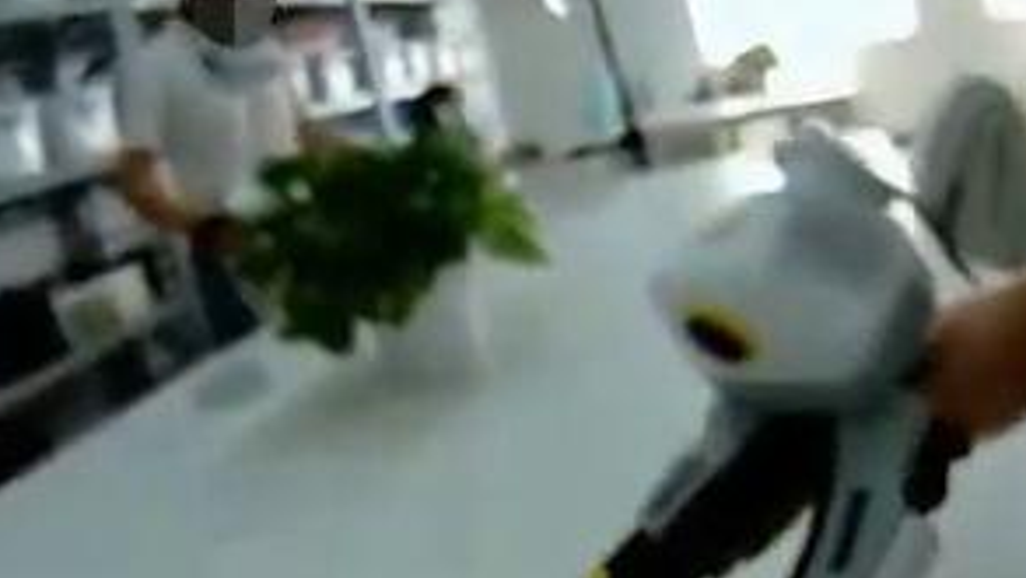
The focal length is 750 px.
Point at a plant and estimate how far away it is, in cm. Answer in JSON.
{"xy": [362, 229], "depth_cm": 77.9}
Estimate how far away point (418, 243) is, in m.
0.789
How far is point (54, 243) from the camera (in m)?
2.357
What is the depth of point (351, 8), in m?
3.424
